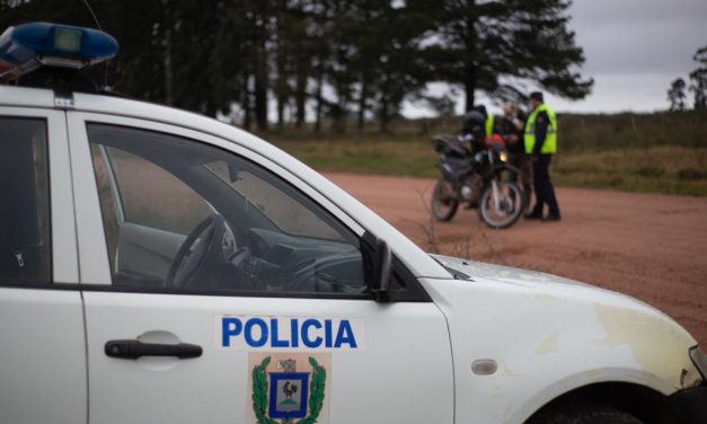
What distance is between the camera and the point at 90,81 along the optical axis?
2656mm

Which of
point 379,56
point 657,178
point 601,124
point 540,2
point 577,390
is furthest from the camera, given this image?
point 379,56

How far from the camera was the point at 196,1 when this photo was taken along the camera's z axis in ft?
161

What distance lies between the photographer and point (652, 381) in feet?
9.36

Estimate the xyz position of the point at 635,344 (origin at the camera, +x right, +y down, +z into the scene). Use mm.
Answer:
(1003, 471, 2861)

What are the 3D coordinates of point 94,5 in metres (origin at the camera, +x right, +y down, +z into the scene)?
(-1.28, -1.02, 3.96)

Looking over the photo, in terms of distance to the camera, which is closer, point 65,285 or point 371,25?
point 65,285

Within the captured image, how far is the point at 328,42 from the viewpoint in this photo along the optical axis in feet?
151

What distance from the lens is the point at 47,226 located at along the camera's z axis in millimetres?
2445

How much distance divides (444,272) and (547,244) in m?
7.60

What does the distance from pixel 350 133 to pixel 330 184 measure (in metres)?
46.5

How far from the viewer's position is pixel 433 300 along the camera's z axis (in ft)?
8.89

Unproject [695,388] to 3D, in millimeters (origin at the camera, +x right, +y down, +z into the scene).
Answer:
(1257, 649, 2959)

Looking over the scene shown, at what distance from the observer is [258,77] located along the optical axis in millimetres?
46344

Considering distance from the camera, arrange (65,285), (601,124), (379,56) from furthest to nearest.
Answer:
(379,56)
(601,124)
(65,285)

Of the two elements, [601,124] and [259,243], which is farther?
[601,124]

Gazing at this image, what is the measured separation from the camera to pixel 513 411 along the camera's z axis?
2.68m

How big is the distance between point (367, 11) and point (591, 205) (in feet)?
133

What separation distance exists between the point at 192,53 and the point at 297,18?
274 inches

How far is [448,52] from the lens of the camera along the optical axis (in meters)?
44.1

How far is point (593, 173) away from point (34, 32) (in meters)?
18.6

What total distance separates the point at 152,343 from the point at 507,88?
45330 millimetres

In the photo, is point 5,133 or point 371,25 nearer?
point 5,133
